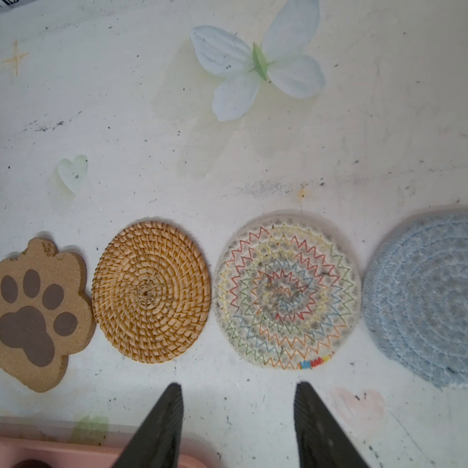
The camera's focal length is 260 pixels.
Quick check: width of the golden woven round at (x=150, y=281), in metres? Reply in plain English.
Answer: Roughly 0.106 meters.
